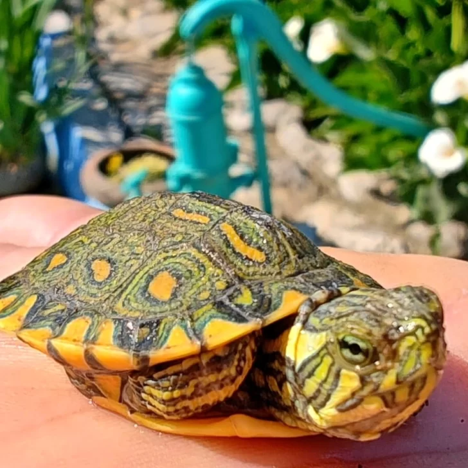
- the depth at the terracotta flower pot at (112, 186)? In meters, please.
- Maybe 1.822 m.
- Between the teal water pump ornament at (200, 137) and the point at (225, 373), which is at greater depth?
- The teal water pump ornament at (200, 137) is farther.
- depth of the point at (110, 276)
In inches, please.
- Roughly 41.8 in.
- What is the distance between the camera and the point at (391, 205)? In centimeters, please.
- About 177.9 cm from the camera.
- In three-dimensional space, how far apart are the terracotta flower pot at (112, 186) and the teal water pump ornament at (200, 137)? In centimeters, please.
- It's about 35.2 cm.
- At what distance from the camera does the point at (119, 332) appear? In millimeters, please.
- Somewhere near 1034 mm.
